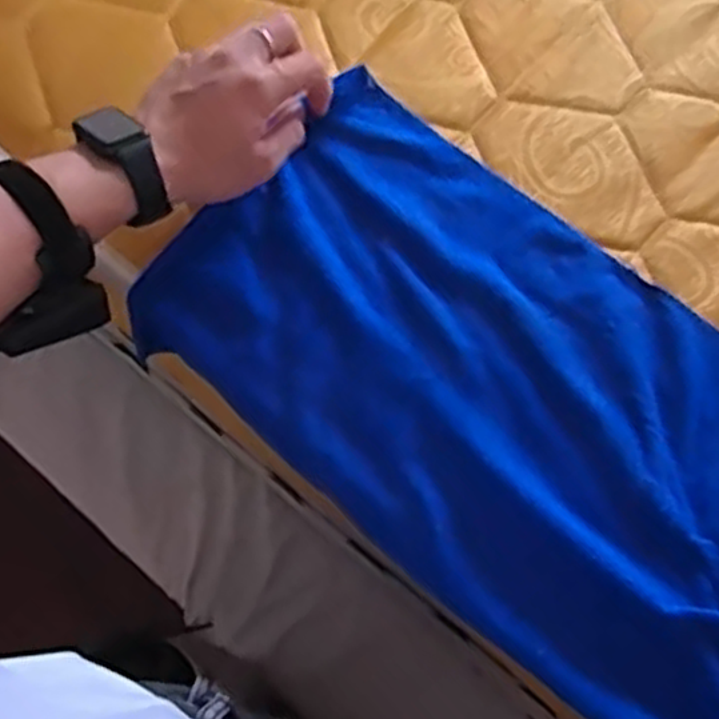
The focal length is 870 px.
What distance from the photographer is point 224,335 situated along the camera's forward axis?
0.59 m

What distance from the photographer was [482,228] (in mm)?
606

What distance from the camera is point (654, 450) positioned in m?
0.55

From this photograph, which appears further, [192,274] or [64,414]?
[64,414]

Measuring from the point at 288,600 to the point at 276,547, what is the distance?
0.232 feet

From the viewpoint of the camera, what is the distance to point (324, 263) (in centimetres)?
58.8

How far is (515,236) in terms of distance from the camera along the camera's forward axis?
0.60 metres

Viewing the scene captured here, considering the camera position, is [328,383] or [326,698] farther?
[326,698]

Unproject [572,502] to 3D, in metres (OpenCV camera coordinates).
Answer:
(0.134, 0.089, 0.537)

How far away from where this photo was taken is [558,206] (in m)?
0.62

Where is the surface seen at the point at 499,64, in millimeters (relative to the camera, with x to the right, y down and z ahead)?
(104, -217, 662)

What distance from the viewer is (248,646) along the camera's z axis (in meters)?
1.10

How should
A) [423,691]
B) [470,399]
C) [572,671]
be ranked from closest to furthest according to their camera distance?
[572,671] → [470,399] → [423,691]

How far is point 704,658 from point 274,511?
0.73m

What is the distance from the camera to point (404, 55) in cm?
66.3

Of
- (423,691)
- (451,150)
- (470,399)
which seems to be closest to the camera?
(470,399)

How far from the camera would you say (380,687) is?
1.11 metres

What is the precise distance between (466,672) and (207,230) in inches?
29.18

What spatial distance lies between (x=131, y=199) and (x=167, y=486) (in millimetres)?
692

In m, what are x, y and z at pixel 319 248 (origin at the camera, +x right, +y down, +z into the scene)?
(-0.026, -0.073, 0.590)

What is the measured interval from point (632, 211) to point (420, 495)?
0.832 feet

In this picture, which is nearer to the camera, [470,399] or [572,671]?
[572,671]
